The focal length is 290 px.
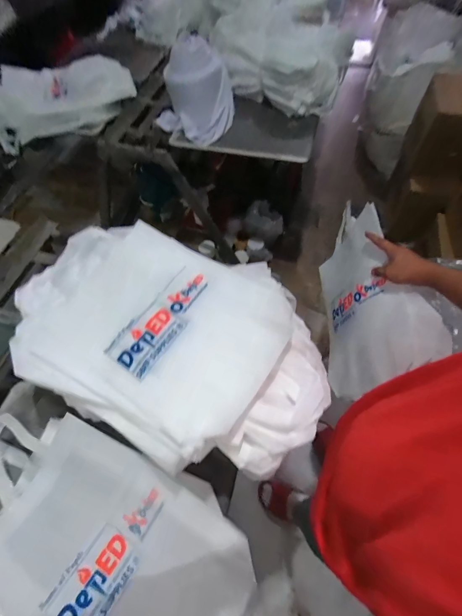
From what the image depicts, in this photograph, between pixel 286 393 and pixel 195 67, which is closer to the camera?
pixel 286 393

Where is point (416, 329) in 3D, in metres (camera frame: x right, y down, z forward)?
(0.369, 0.043, 0.575)

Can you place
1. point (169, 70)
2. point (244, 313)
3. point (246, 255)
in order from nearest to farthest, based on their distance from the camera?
point (244, 313), point (169, 70), point (246, 255)

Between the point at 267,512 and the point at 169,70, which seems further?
the point at 267,512

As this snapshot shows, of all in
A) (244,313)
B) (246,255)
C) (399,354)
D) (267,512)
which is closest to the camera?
(244,313)

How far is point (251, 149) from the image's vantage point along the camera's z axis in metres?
1.140

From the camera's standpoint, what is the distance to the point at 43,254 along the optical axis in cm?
92.4

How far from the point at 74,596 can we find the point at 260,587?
915mm

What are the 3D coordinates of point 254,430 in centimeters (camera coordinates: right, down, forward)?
(3.7, 19.2, 45.4)

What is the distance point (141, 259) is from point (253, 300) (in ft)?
0.914

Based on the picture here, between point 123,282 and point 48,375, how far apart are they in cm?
22.5

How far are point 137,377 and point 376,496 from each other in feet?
1.270

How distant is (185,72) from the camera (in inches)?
40.69

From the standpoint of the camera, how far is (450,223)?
125.4 cm

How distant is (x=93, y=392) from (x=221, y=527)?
0.317 metres

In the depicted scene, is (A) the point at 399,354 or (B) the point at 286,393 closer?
(B) the point at 286,393

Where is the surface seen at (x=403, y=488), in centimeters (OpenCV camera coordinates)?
(16.1, 16.8, 27.0)

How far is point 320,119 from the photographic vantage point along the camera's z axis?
1.303m

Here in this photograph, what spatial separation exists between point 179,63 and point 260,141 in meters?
0.377

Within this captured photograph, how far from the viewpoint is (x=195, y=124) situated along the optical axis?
3.704ft

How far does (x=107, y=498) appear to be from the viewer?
510mm

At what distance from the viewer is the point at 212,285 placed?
565 millimetres

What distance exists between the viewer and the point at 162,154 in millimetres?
1158
